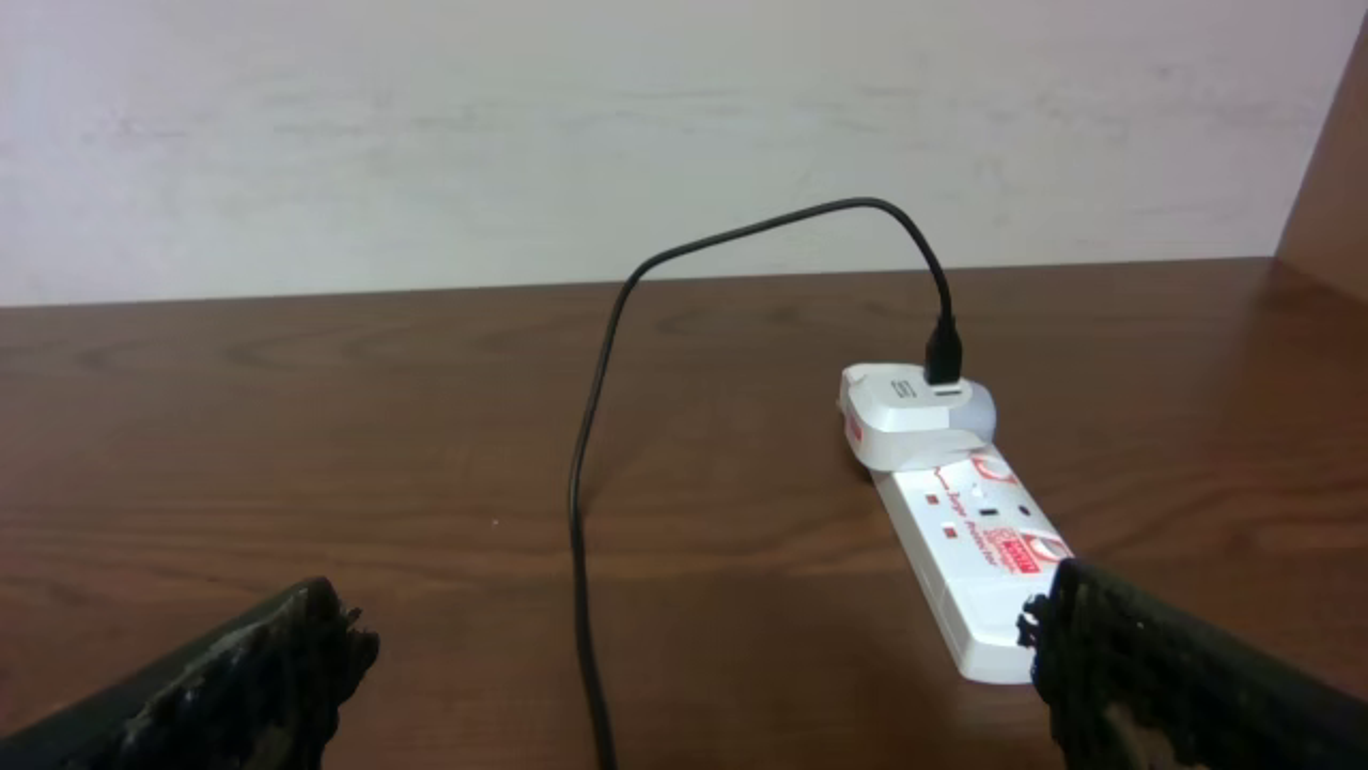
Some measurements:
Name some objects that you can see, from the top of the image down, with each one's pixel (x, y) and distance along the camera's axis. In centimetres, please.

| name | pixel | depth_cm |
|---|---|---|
| black USB cable | [943, 349] | 34.0 |
| white power strip | [977, 544] | 29.9 |

